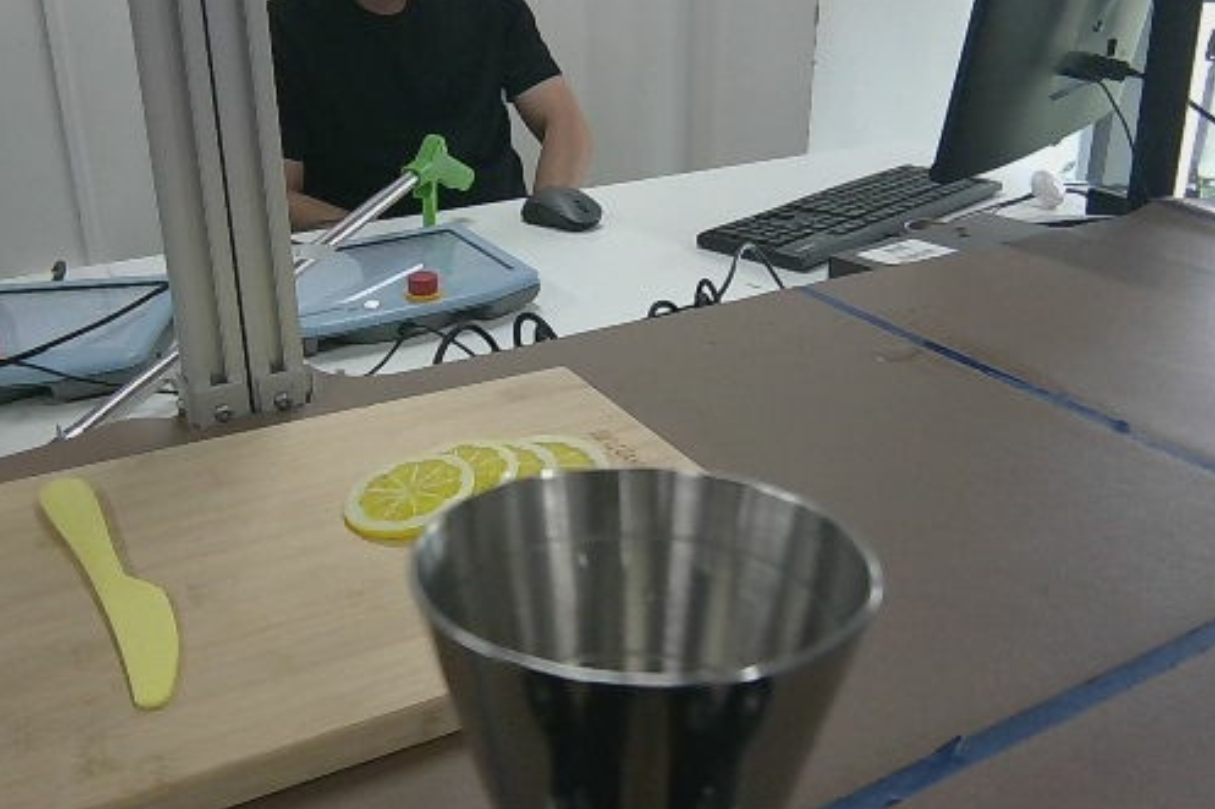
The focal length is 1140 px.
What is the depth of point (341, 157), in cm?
170.5
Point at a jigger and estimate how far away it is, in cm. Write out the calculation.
Location: (644, 688)
Endpoints: (453, 699), (834, 699)
Size in the image = 834 − 453 = 381 px
Actual size ≈ 5.8 cm
Distance = focal length × actual size / size in the image = 1140 × 5.8 / 381 = 17.4 cm
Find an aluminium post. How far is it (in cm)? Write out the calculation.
Location: (221, 74)
Endpoints: (142, 95), (271, 79)
Size in the image = √((271 − 142)² + (95 − 79)²) = 130 px
Actual size ≈ 6.2 cm
Distance = focal length × actual size / size in the image = 1140 × 6.2 / 130 = 54.4 cm
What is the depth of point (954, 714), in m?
0.396
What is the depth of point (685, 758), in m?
0.161
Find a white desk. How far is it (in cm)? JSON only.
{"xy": [614, 265], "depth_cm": 120.4}
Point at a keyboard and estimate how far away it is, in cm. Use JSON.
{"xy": [859, 216], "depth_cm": 129.8}
